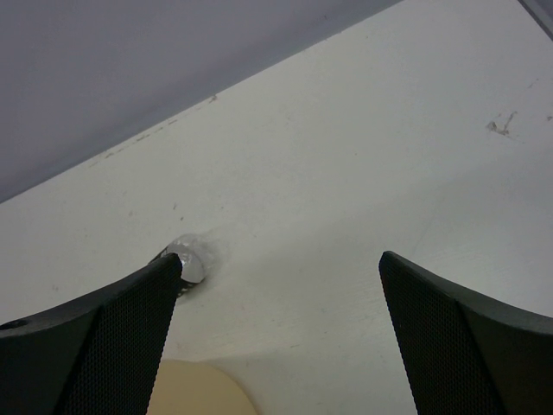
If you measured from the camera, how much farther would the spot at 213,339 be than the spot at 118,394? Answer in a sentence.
Seen from the camera, the spot at 213,339 lies further off than the spot at 118,394 by about 333 millimeters.
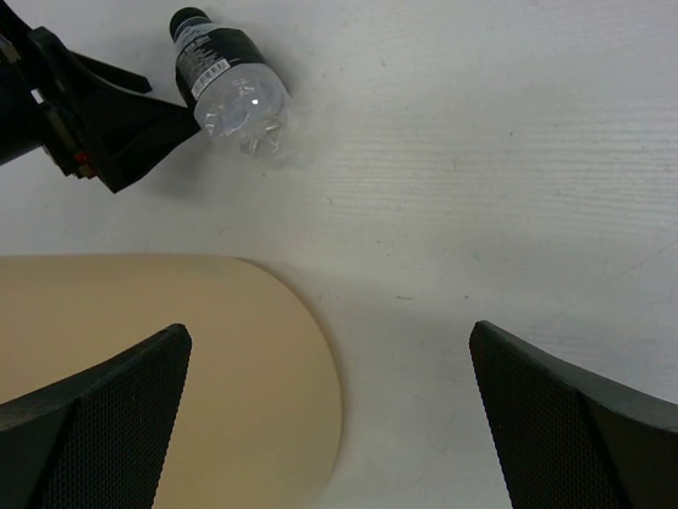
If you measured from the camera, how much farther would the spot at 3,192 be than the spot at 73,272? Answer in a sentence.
Seen from the camera, the spot at 3,192 lies further off than the spot at 73,272 by about 318 millimeters.
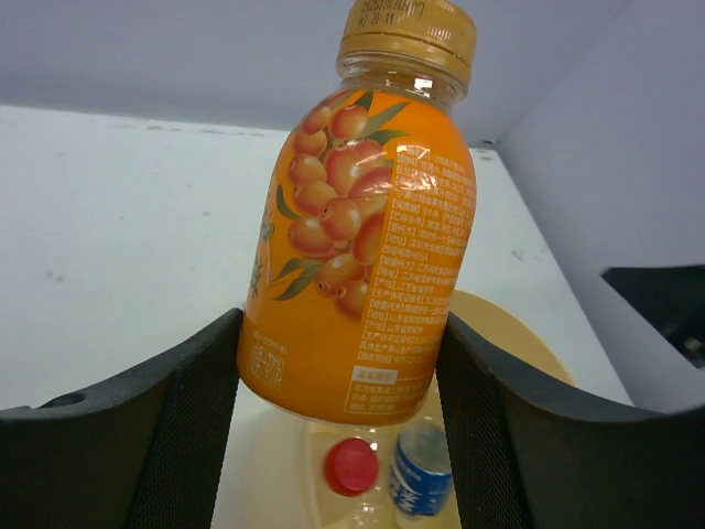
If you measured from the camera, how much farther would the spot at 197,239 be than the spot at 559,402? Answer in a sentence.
Seen from the camera, the spot at 197,239 lies further off than the spot at 559,402 by about 459 millimeters.
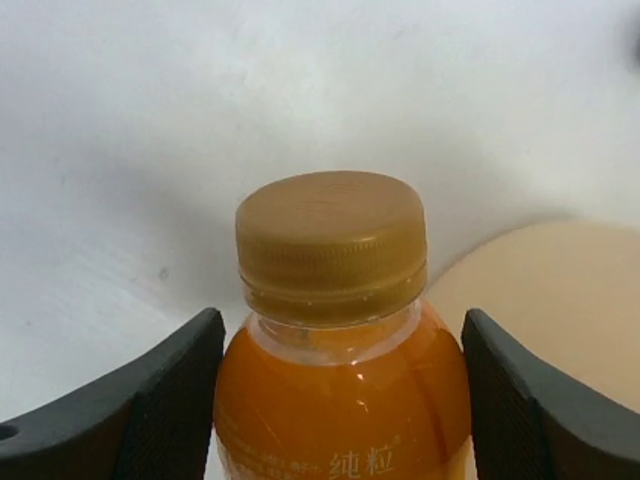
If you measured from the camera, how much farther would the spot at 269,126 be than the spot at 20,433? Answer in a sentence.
Seen from the camera, the spot at 269,126 lies further off than the spot at 20,433 by about 175 millimeters.
